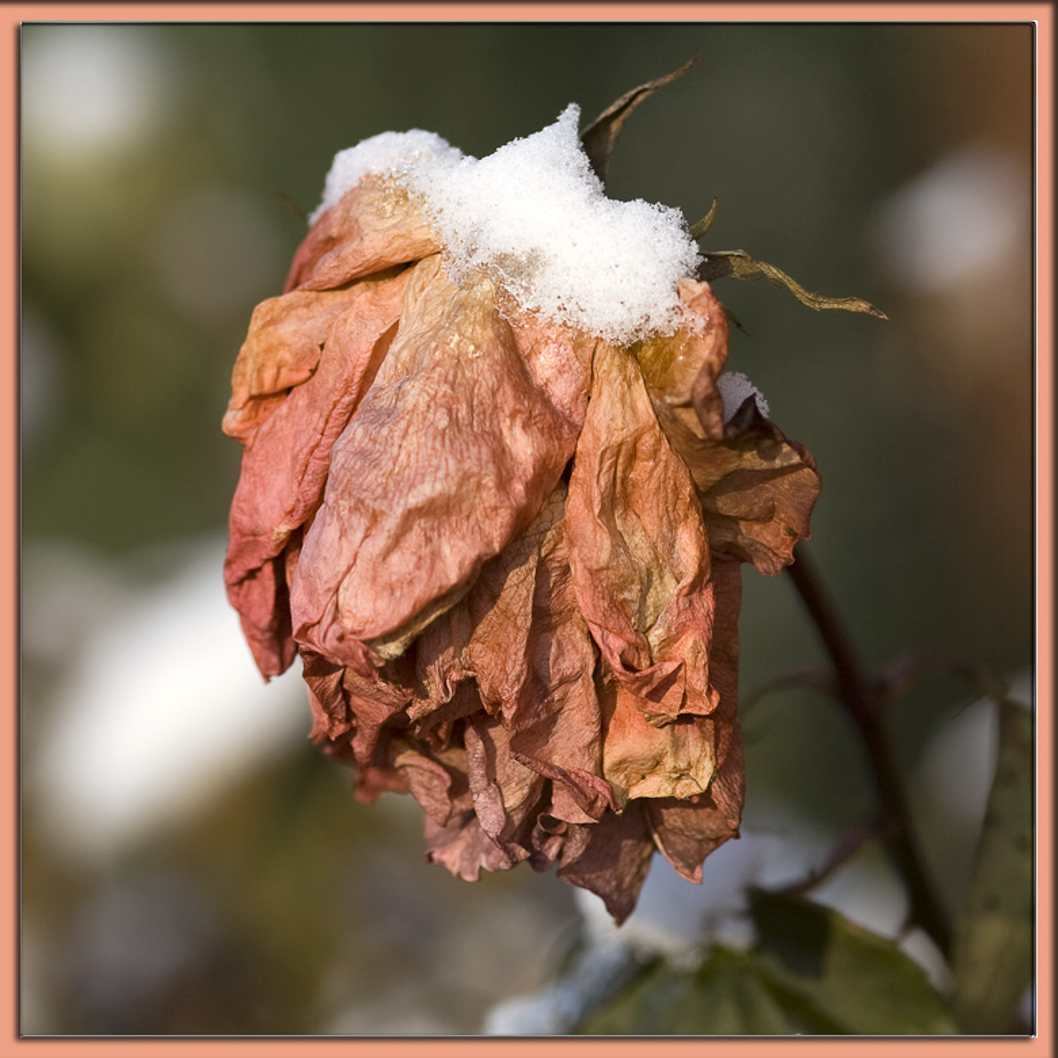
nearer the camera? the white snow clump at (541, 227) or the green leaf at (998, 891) the white snow clump
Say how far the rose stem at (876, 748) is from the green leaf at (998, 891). 2.1 centimetres
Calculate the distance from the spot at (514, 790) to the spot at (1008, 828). 6.8 centimetres
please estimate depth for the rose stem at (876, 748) 18.0 centimetres
